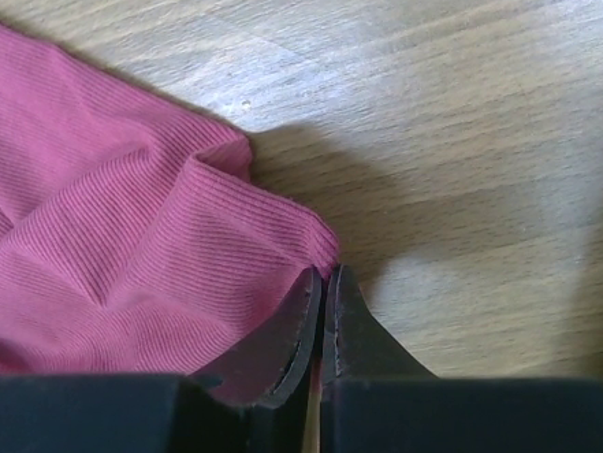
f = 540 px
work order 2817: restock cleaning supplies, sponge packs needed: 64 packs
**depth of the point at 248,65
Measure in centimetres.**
17.6

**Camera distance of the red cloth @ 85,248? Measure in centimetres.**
18.5

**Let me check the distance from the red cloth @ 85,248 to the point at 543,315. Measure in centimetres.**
15.2

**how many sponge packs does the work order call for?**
64 packs

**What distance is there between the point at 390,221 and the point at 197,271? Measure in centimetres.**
6.3

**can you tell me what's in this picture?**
a black two-fingered gripper is at the edge of a crumpled pinkish-red ribbed cloth lying on a wood-grain surface.

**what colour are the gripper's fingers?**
the gripper's fingers are black.

